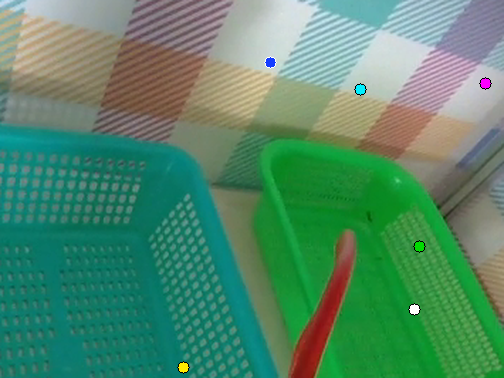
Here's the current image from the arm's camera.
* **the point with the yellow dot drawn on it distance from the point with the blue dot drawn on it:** 332mm
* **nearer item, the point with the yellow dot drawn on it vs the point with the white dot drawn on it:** the point with the yellow dot drawn on it
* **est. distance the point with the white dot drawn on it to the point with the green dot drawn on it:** 83mm
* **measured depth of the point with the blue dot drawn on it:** 619mm
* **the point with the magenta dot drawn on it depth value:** 750mm
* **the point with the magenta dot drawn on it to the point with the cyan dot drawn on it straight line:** 192mm
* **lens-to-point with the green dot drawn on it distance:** 727mm
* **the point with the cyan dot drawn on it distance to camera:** 691mm
